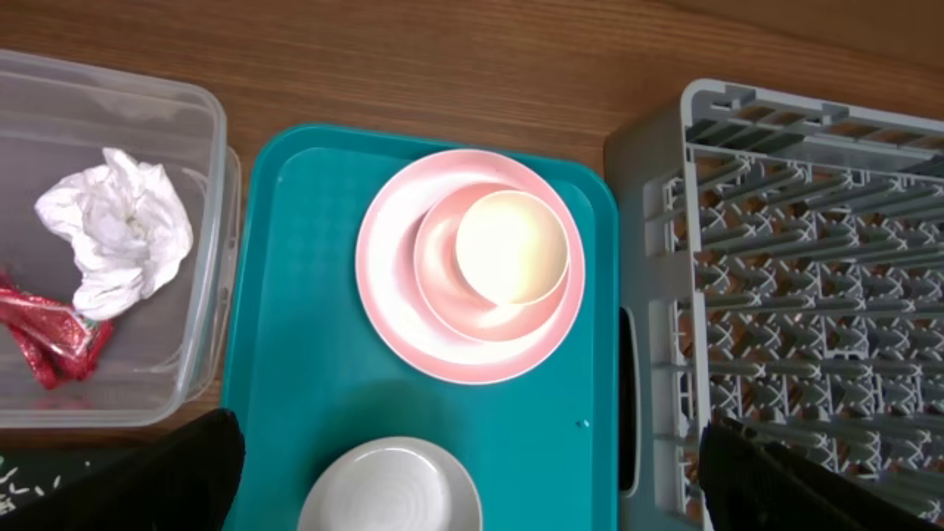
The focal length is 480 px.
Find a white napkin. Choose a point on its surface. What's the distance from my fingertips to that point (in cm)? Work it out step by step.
Where the fingertips would meet: pixel (468, 436), depth ≈ 9.5 cm
White napkin: pixel (112, 207), depth ≈ 29.4 cm
Forward = object depth − fingertip depth = 29.4 − 9.5 = 19.9 cm
Right of the fingertips ≈ -22.3 cm
Down from the fingertips ≈ -7.1 cm
Total distance = √(forward² + right² + down²) = √(19.9² + (-22.3)² + (-7.1)²) = 30.7 cm
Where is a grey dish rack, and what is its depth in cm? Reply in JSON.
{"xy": [778, 186], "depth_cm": 45.4}
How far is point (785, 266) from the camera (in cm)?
45.9
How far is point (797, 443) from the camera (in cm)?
42.9
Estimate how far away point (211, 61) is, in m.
0.372
